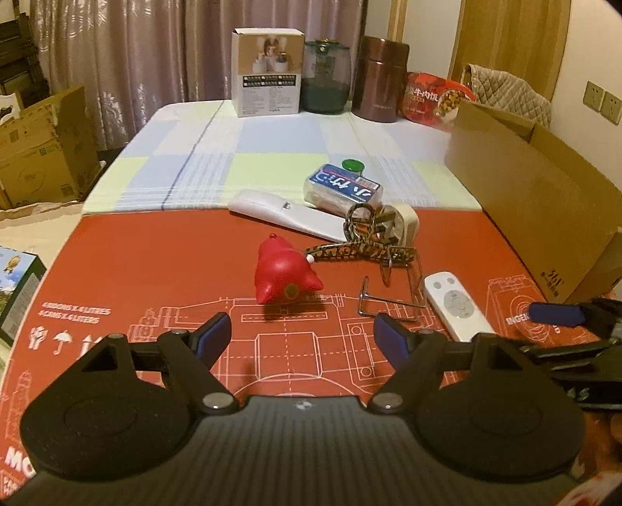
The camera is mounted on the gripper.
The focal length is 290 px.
From where the picture was taken, the point at (222, 21) is about 41 in away.
The point at (91, 108) appears at a camera distance of 47 in.
From the lens, the point at (366, 224) is about 11 in away.
Relative to the camera, the point at (366, 73) sits at a depth of 21 in.
The table seen at (271, 143) sits 18 in from the camera.
The table seen at (271, 143) lies at a distance from the point at (366, 73) of about 11 in.
Comparing the point at (321, 170) and the point at (285, 114), the more distant object is the point at (285, 114).
